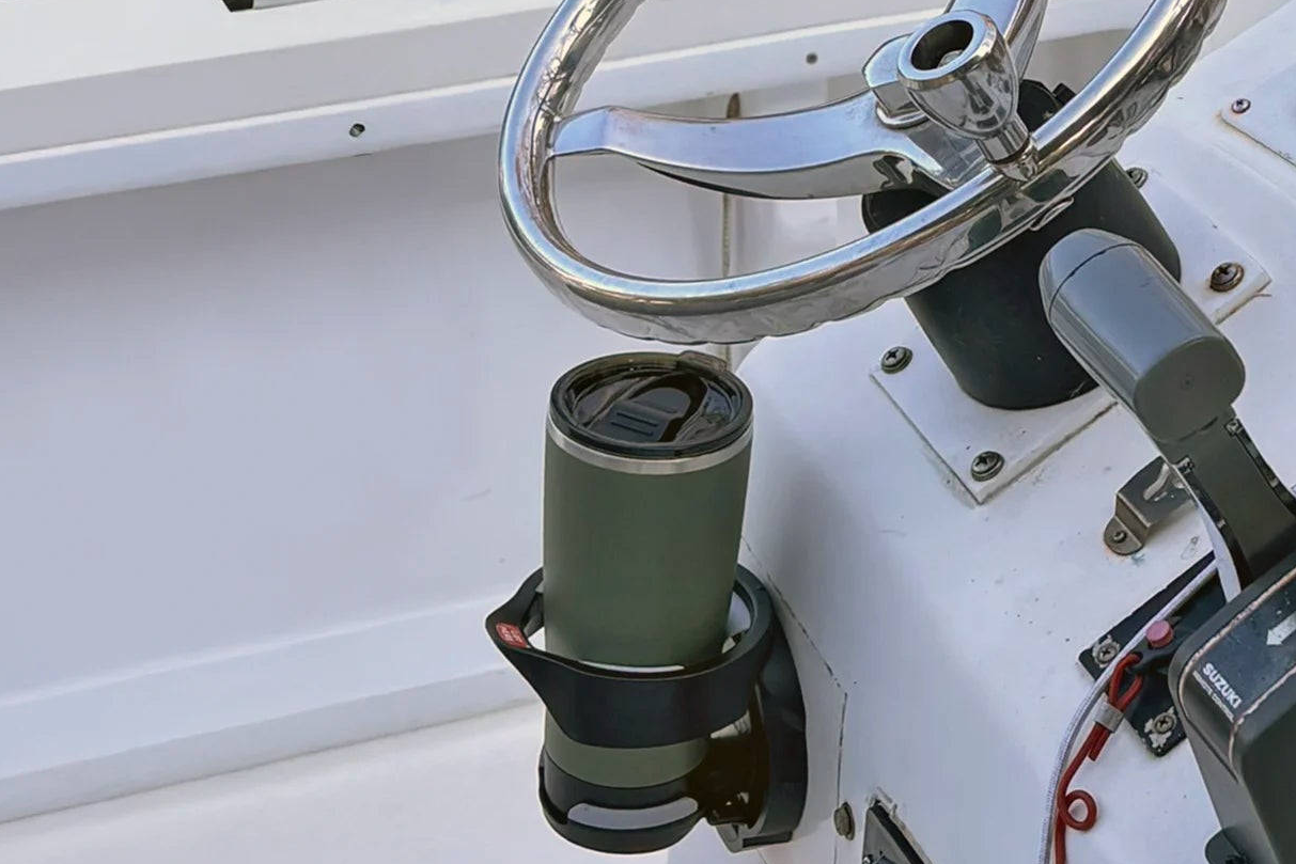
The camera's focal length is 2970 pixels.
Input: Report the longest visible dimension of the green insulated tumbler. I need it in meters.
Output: 0.2 metres
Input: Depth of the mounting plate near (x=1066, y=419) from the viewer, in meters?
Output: 1.3 metres
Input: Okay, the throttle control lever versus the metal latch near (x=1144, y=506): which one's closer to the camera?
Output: The throttle control lever
